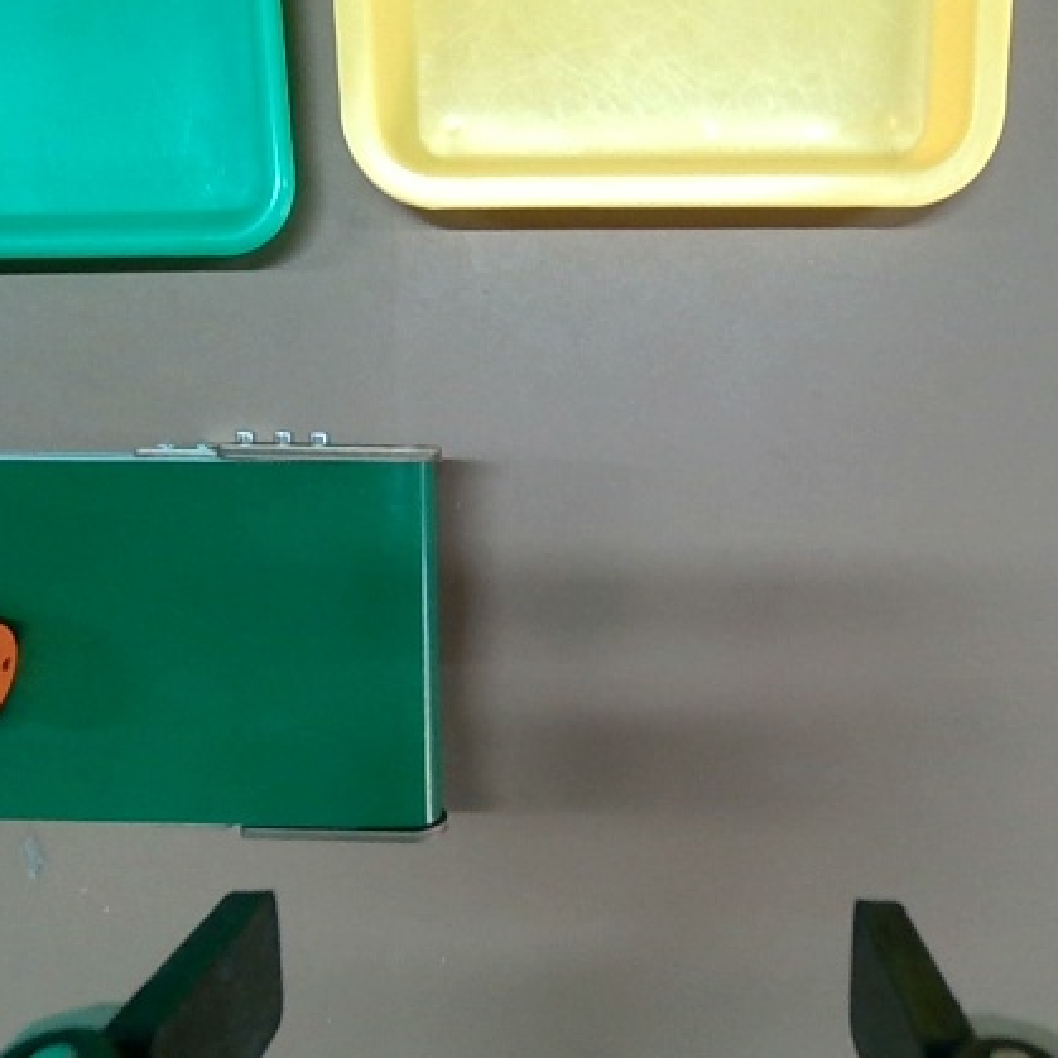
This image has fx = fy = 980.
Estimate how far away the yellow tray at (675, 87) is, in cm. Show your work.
True size ~ 26.5 cm
Opposite edges: (339, 83), (1006, 83)
Size in the image = 1006 - 339 = 667 px
Depth = focal length * true size / size in the image = 980 * 26.5 / 667 = 38.9 cm
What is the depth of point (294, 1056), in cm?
49.7
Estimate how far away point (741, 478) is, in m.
0.440
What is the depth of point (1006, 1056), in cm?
10.5
